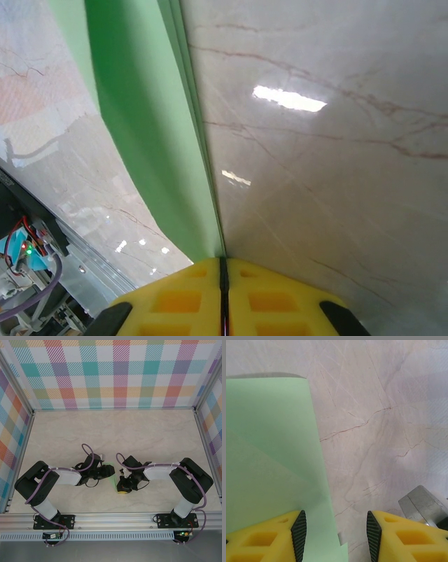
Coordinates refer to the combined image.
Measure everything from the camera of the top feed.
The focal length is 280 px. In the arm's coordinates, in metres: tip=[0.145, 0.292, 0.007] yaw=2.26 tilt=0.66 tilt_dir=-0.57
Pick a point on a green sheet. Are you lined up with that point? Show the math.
Green sheet: pixel (147, 140)
Spot straight below the gripper: (229, 267)
Offset right in the image ≈ -0.026 m
Offset up in the image ≈ 0.044 m
Image right, in the arm's axes = (cos(yaw), sin(yaw)) = (cos(2.26), sin(2.26)) = (-0.636, 0.772)
Image up, in the arm's axes = (-sin(yaw), cos(yaw)) = (-0.772, -0.636)
Move = offset right × image right + offset up × image up = -0.026 × (-0.636, 0.772) + 0.044 × (-0.772, -0.636) = (-0.017, -0.048) m
New position = tip + move = (0.145, 0.292) + (-0.017, -0.048) = (0.128, 0.244) m
Length of the move = √((-0.017)² + (-0.048)²) = 0.051 m
Lined up (within 0.02 m)? 0.051 ≥ 0.02, so no
